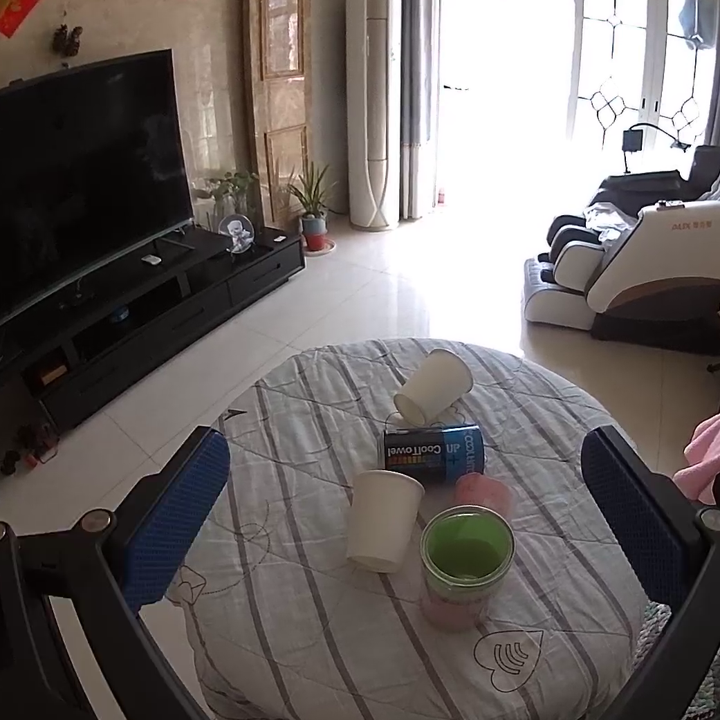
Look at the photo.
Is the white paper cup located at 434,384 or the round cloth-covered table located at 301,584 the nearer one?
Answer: The round cloth-covered table.
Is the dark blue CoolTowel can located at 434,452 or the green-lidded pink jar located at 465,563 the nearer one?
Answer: The green-lidded pink jar.
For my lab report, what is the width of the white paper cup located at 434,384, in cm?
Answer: ~6.4 cm.
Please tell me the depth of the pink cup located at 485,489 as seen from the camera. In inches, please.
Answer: ~14.9 in.
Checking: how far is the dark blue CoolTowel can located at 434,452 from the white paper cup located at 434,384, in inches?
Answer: ~4.3 in.
